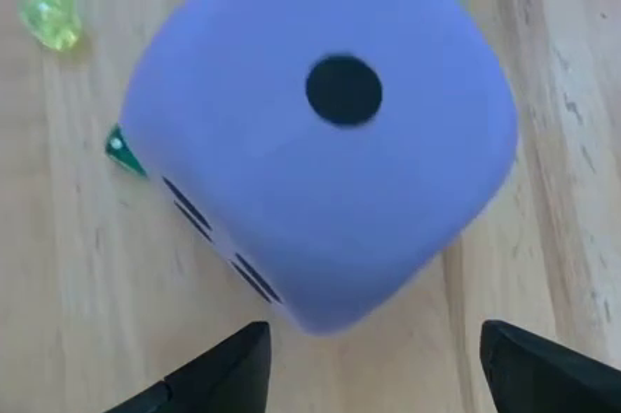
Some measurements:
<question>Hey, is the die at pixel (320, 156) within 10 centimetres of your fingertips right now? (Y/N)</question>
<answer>Y</answer>
